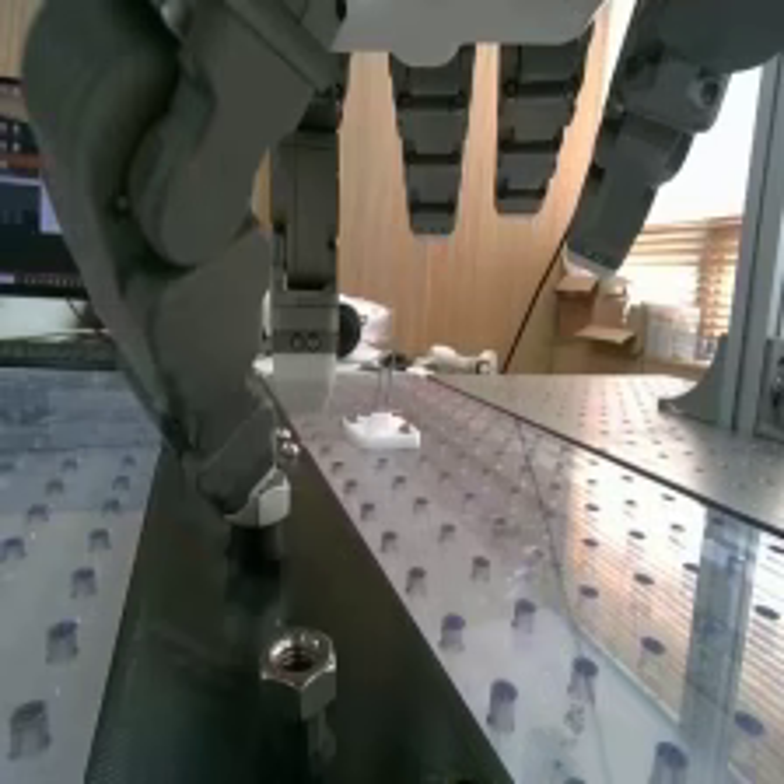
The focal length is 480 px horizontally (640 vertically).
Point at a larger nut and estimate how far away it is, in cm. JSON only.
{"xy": [299, 666], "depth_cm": 8.8}
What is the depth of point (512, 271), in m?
3.21
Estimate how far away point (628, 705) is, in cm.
11.3
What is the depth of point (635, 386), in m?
0.58
